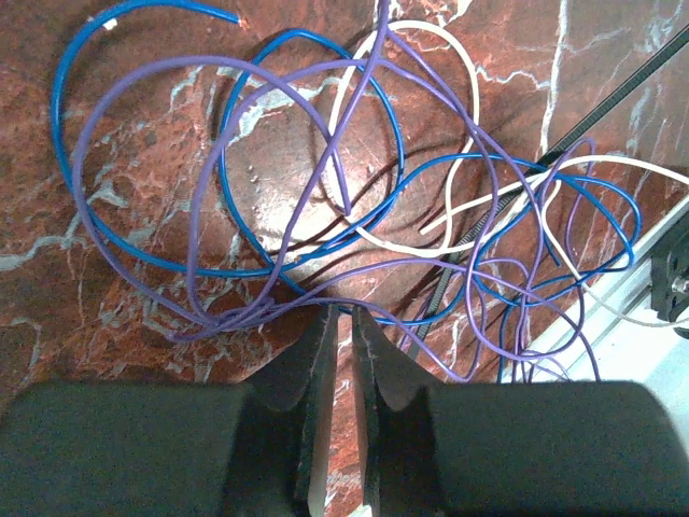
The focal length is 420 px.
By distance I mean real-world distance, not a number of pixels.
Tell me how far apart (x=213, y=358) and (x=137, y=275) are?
36 mm

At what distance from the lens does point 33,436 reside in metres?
0.032

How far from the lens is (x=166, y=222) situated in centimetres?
11.5

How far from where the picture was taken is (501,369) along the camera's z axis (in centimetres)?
22.1

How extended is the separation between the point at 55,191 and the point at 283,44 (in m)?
0.070

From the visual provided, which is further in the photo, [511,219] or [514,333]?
[514,333]

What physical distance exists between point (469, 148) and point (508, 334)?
104 mm

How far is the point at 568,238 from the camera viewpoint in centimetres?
21.9

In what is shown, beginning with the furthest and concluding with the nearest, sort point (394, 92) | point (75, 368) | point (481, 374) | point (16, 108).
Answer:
point (481, 374) > point (394, 92) > point (75, 368) > point (16, 108)

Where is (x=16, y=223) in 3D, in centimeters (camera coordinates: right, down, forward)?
(-7.7, -0.8, 9.8)

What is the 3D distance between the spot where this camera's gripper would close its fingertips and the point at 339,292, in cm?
0.8

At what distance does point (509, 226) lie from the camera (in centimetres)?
18.5

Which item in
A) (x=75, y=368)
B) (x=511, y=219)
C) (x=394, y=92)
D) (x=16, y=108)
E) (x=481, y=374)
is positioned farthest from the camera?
(x=481, y=374)

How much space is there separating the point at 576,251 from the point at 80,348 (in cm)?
23.1

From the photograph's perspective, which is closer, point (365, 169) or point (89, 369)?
point (89, 369)

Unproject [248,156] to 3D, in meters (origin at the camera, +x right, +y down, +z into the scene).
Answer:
(-0.028, -0.030, 0.121)

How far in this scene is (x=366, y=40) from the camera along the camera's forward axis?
129mm

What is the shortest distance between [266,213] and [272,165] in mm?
15

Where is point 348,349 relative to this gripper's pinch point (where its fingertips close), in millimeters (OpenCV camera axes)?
(7, 17, 13)

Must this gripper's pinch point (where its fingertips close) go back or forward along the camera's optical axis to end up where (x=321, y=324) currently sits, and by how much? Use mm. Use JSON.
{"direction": "back", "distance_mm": 29}

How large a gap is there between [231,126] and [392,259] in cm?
7.7

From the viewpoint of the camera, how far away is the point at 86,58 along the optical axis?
0.096 m

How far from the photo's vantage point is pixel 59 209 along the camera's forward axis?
0.101 meters

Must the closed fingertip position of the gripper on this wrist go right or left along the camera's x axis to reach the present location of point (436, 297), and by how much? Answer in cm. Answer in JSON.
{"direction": "right", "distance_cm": 4.5}

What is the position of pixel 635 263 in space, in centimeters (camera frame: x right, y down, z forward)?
(18.6, 0.2, 26.8)

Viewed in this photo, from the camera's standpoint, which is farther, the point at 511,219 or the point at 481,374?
the point at 481,374

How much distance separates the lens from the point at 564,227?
0.710ft
